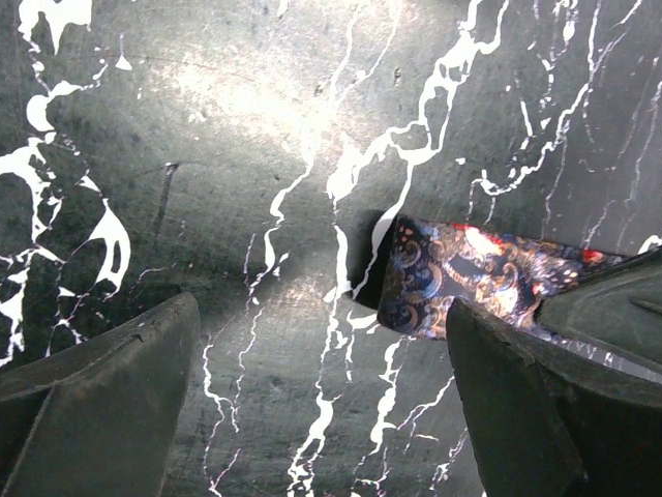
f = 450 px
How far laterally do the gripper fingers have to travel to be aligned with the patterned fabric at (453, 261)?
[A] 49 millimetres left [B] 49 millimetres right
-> [B] 49 millimetres right
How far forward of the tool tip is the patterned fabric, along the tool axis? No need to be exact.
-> 21 millimetres
